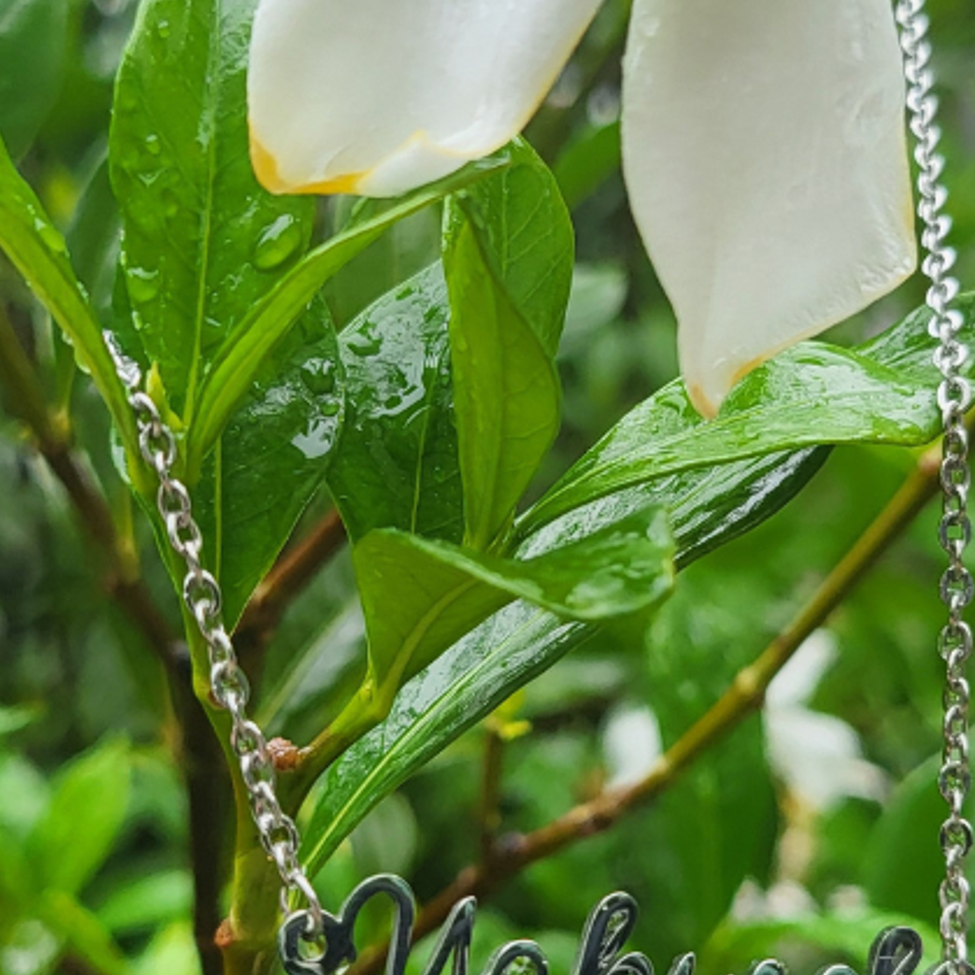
[request] Say the depth of the green leaf at (534, 641). Use centimeters.
[reply] 13.3
[request] So how far away from us is the silver necklace at (617, 917) in this picture (centimeters)?
[reply] 13.6
[request] Depth of the white petal at (762, 98) from the viewer (centimeters)?
[reply] 12.2
[request] From the camera, how far is point (485, 382) (centimeters)?
[reply] 12.2
[request] Check whether the distance from the camera to point (196, 59) exceeds 20cm.
[reply] No
[request] For this image, determine the depth of point (447, 105). Use centimeters.
[reply] 11.4
[request] Is distance camera to point (764, 59) smaller than 7cm?
[reply] No
